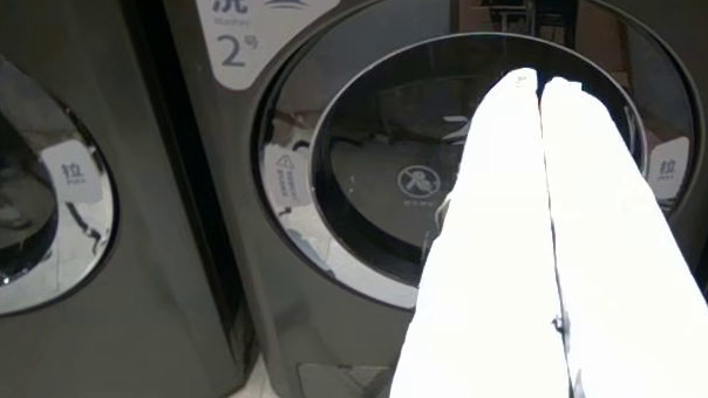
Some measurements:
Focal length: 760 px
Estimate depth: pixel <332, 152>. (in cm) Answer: About 94.3 centimeters
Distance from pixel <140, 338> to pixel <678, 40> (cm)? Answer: About 90.8 centimeters
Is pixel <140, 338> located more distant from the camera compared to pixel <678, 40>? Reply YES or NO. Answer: YES
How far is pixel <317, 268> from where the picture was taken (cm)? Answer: About 108.2 centimeters
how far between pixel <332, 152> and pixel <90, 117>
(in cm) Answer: About 28.0 centimeters
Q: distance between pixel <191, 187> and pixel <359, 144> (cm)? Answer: About 28.9 centimeters
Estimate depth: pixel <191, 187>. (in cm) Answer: About 110.5 centimeters
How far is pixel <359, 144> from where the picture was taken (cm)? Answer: About 93.2 centimeters
